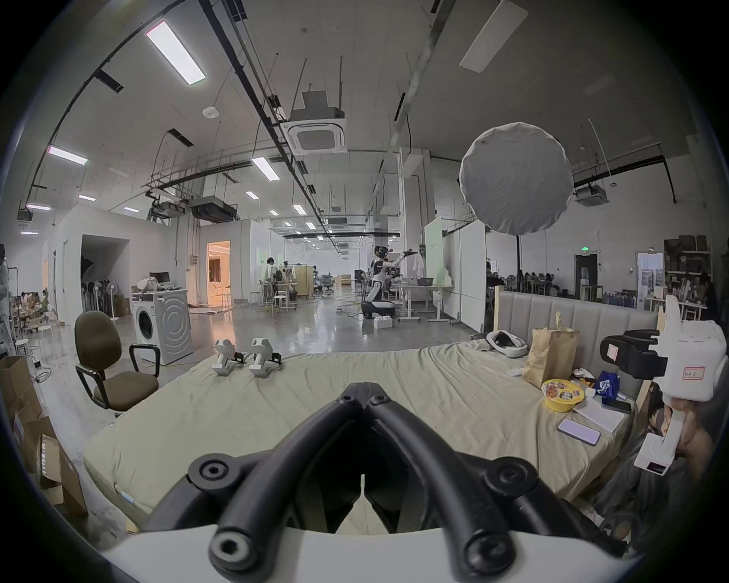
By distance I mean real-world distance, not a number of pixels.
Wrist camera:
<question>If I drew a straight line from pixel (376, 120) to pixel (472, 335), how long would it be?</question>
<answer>18.6 feet.</answer>
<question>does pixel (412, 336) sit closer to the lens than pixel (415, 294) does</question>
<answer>Yes.</answer>
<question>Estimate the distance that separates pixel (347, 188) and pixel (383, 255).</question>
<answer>15.3 feet.</answer>
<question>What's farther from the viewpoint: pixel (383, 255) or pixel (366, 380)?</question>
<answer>Pixel (383, 255).</answer>
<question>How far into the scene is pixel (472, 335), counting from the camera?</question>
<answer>9.8 feet.</answer>
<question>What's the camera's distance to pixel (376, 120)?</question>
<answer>15.1 feet.</answer>
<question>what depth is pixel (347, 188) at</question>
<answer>25.7 feet.</answer>
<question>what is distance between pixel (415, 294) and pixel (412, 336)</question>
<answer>9.2 feet.</answer>
